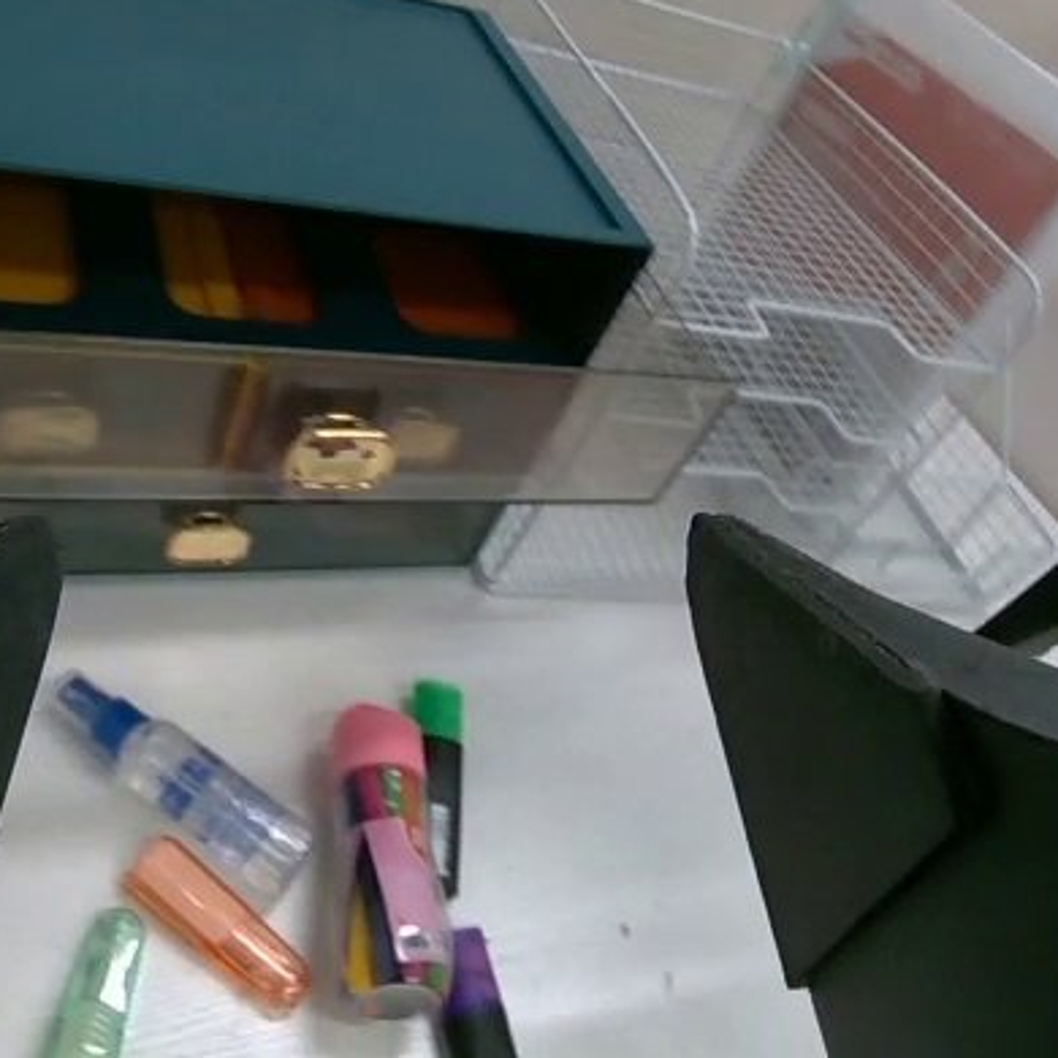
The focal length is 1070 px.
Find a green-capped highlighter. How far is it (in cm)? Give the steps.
Pixel: (88, 1015)
Edges: (70, 978), (132, 997)
Apparent size = sqrt((132 - 70)^2 + (997 - 978)^2) = 65 px
Physical size: about 2.4 cm
Distance = focal length * physical size / apparent size = 1070 * 2.4 / 65 = 39.5 cm
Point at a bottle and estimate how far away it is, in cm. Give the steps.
Pixel: (250, 839)
Edges: (65, 677), (293, 873)
Apparent size = sqrt((293 - 65)^2 + (873 - 677)^2) = 301 px
Physical size: about 12.9 cm
Distance = focal length * physical size / apparent size = 1070 * 12.9 / 301 = 45.9 cm
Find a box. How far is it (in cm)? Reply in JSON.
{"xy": [196, 229], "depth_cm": 49.7}
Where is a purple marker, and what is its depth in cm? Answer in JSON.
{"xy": [473, 1018], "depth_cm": 41.6}
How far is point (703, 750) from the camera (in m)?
0.575
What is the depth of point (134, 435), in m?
0.460
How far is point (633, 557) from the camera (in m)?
0.670
